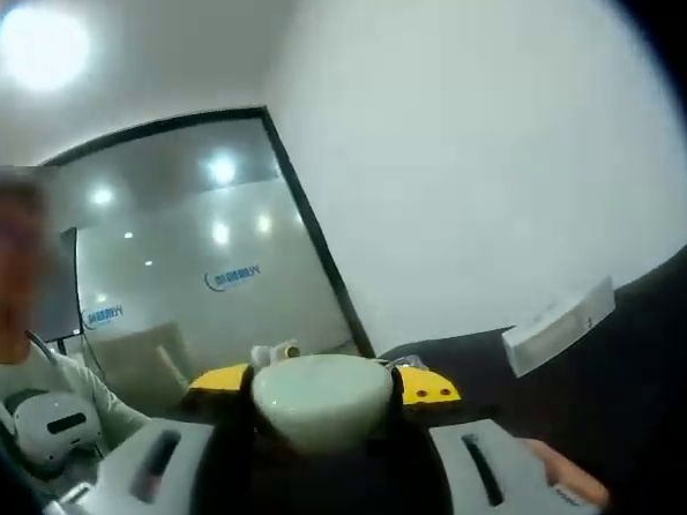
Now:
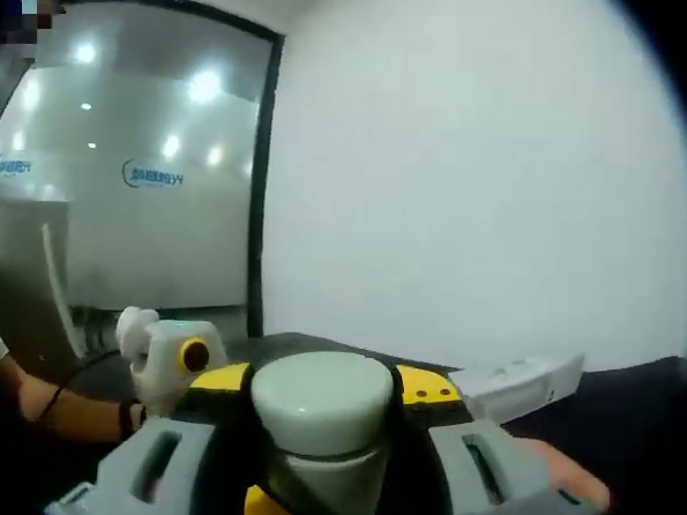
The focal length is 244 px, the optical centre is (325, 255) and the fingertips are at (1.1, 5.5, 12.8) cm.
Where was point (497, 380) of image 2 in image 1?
[534, 328]
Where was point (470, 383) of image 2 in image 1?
[515, 337]
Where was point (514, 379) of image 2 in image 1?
[546, 323]
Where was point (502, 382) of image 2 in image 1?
[537, 328]
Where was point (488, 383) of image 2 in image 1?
[527, 333]
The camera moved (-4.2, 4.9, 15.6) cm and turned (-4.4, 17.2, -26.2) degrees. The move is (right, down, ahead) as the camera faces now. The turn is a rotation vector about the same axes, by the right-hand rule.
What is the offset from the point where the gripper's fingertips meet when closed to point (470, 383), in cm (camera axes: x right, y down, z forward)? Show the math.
In image 1: (515, 337)
Lens distortion: too large to triangulate
Depth ≈ 23.2 cm
Right of the camera ≈ 17.9 cm
Down from the camera ≈ 16.0 cm
Offset = (right, down, depth) - fingertips = (17.9, 16.0, 23.2) - (1.1, 5.5, 12.8) = (16.8, 10.5, 10.4) cm
Between the fingers? no
